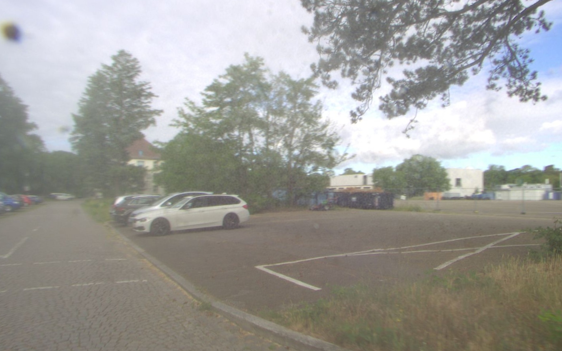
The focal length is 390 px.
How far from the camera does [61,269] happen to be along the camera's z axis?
27.1ft

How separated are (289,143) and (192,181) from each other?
26.3ft

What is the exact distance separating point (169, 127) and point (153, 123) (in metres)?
58.7

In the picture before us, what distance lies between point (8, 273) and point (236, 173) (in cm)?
1897

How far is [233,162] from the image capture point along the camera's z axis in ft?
77.0

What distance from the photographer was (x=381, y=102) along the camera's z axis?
489 inches

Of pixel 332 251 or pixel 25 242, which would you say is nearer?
pixel 332 251

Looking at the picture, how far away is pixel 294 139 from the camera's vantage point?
28641mm

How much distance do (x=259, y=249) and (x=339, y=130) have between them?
840 inches

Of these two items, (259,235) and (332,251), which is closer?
(332,251)

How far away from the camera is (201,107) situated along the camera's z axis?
27.5m

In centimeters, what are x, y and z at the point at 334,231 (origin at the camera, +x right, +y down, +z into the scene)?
(197, 197, 1416)

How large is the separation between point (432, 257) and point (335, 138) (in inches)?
887

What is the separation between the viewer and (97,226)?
1987 centimetres

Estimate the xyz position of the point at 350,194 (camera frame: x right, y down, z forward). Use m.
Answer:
(6.83, 1.78, 37.46)

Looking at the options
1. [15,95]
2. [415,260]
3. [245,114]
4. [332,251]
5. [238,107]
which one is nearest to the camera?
[415,260]

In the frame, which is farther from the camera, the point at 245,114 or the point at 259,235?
the point at 245,114

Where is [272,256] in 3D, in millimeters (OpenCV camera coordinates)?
(-199, 1859, 9199)

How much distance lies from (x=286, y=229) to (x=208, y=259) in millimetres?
6198

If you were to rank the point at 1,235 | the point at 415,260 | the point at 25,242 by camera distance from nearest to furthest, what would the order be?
the point at 415,260, the point at 25,242, the point at 1,235

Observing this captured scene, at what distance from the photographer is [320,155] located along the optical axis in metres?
27.4

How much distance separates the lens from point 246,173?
2768cm

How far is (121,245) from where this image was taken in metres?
12.9
